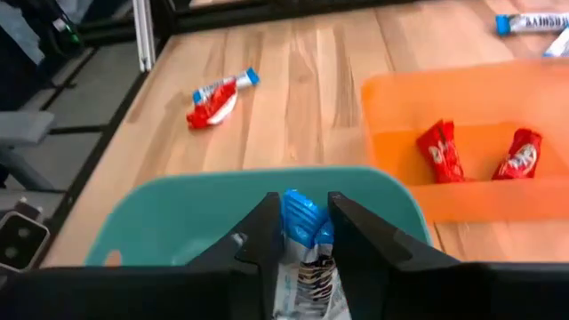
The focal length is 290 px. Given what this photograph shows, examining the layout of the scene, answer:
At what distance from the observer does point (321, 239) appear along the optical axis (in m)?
0.092

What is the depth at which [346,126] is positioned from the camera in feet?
1.064

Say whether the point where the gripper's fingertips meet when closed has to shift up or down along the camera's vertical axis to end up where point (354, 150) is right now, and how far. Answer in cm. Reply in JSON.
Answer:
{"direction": "up", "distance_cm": 2.6}

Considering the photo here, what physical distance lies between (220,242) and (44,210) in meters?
0.322

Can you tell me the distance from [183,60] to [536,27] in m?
0.504

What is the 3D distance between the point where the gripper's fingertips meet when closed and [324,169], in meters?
0.087

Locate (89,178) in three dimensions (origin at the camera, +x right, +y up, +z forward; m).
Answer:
(-0.227, -0.024, 0.336)

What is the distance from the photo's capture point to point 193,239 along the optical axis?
0.827 ft

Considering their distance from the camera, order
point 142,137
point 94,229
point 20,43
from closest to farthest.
point 94,229 → point 142,137 → point 20,43

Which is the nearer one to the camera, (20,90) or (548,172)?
(548,172)

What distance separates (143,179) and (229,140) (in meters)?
0.105

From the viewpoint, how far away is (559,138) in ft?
0.862

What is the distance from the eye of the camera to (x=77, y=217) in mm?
301

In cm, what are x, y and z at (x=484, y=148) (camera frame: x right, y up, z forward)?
(19.1, 0.9, 27.3)

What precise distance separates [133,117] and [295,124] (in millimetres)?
231

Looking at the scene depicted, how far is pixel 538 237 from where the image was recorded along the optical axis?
0.714 ft

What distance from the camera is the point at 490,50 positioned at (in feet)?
1.206

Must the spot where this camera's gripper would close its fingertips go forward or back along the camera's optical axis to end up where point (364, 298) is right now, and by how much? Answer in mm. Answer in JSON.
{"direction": "back", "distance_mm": 35}

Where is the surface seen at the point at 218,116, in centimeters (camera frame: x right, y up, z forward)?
(-8.0, 5.1, 35.5)

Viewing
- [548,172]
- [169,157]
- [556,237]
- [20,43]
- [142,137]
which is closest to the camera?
[556,237]

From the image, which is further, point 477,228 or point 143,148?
point 143,148

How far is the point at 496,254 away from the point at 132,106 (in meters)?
0.456

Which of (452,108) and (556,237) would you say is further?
(452,108)

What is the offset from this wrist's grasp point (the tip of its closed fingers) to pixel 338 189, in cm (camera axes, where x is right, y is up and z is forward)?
(2.8, -0.4, 9.2)

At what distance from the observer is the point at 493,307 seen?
0.037 meters

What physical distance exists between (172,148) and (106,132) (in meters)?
0.117

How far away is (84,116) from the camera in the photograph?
1.790m
